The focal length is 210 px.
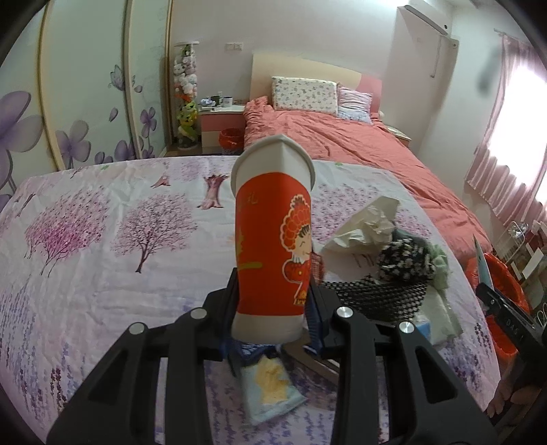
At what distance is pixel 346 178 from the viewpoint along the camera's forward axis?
16.27 inches

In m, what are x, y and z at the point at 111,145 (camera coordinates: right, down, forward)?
(-1.026, -0.496, 0.978)

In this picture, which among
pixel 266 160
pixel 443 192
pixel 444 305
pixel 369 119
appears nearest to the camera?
pixel 266 160

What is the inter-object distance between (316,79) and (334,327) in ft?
7.55

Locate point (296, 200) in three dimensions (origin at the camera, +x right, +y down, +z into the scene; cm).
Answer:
(1.1, -1.1, 9.5)

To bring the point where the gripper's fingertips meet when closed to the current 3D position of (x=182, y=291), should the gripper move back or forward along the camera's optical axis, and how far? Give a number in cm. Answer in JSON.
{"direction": "forward", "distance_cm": 6.9}

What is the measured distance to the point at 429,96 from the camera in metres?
1.90

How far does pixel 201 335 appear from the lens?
66 mm

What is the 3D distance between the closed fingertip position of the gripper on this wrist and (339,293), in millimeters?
99

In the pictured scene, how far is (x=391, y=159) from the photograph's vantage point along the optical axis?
1.28 meters

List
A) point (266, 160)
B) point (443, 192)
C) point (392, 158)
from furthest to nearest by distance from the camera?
1. point (392, 158)
2. point (443, 192)
3. point (266, 160)

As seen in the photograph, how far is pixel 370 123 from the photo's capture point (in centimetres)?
185.5

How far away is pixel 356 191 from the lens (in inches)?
15.04

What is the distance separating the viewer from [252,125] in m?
1.38

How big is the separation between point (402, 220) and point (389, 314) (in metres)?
0.22

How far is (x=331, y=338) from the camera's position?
0.216ft

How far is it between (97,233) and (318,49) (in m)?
2.39

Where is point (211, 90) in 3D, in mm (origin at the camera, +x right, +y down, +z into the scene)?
(-628, -1382, 1800)

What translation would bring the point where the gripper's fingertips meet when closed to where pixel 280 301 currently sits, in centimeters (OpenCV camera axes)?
(0.3, -0.3, -5.0)

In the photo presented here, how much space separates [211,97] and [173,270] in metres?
2.13

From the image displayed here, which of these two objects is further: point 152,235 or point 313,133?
point 313,133

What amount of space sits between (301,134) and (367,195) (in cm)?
107.0

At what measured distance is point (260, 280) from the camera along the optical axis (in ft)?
0.28

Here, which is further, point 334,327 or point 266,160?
point 266,160

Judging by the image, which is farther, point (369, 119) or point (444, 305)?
point (369, 119)

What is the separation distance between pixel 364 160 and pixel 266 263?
1.29m

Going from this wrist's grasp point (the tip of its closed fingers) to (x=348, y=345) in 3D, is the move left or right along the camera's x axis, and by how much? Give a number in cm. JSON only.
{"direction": "right", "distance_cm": 2.5}
